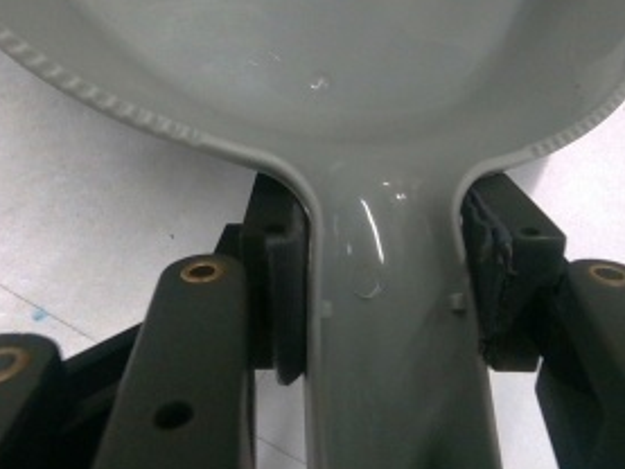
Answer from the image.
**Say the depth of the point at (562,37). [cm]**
11.6 centimeters

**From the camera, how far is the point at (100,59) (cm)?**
9.6 centimeters

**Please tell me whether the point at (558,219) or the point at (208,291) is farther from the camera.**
the point at (558,219)

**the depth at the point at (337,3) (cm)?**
11.9 centimeters

